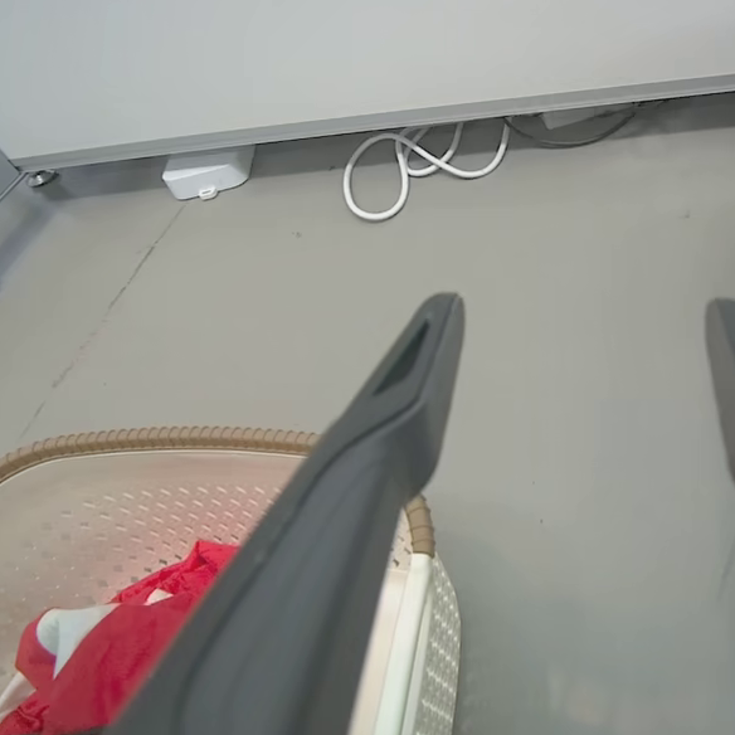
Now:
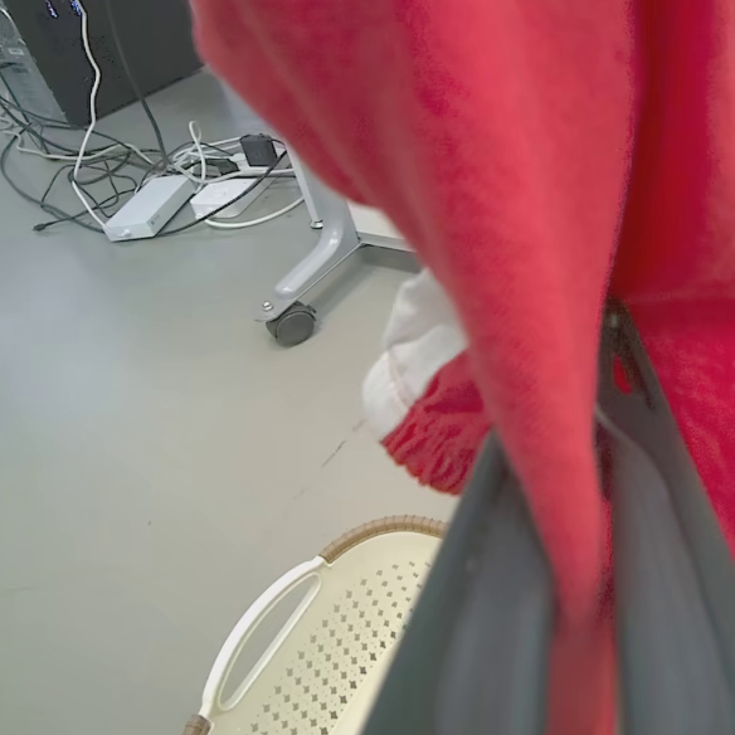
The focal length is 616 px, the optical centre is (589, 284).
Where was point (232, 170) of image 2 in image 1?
out of view
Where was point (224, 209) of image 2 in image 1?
out of view
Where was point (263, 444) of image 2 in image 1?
out of view
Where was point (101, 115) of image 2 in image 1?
out of view
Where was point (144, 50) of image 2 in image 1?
out of view
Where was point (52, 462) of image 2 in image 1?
out of view
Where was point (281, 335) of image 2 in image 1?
out of view
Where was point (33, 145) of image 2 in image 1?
out of view
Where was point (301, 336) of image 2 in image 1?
out of view
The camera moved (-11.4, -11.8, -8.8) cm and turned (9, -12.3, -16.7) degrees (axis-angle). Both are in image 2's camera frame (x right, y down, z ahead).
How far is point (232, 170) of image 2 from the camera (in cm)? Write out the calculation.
Same point in image 1: out of view, so can't triangulate
Depth ≈ 127.4 cm
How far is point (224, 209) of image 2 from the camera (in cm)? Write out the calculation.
Same point in image 1: out of view, so can't triangulate
Depth ≈ 119.3 cm
